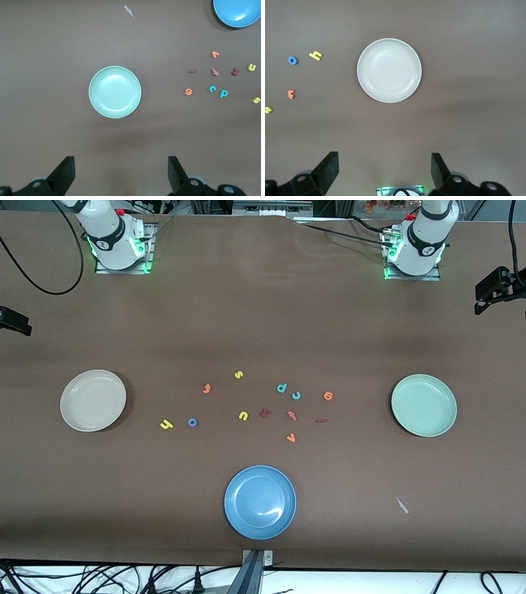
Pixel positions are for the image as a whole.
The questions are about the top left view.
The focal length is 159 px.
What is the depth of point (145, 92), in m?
0.622
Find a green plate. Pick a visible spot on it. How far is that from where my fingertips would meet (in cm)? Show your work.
Where the fingertips would meet: at (122, 159), depth ≈ 16.4 cm
Green plate: at (115, 92), depth ≈ 61.2 cm
Ahead = object depth − fingertip depth = 61.2 − 16.4 = 44.8 cm
Right of the fingertips ≈ -5.4 cm
Down from the fingertips ≈ -9.1 cm
Distance = √(ahead² + right² + down²) = √(44.8² + (-5.4)² + (-9.1)²) = 46.0 cm
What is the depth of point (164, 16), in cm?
58.4
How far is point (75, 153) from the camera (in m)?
0.649
